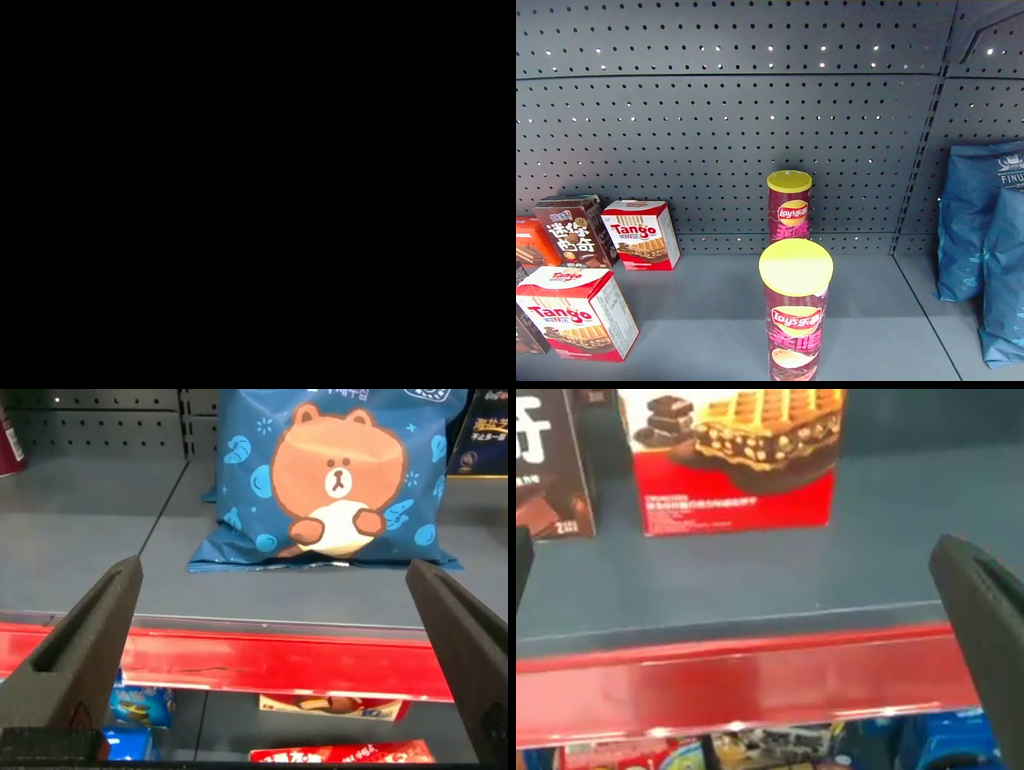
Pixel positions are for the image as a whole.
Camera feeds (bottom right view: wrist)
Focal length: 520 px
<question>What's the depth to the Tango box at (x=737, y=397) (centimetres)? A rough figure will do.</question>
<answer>22 centimetres</answer>
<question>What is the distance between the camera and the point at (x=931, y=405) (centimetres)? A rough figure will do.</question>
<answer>39 centimetres</answer>
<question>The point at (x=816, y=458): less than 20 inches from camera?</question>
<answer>yes</answer>
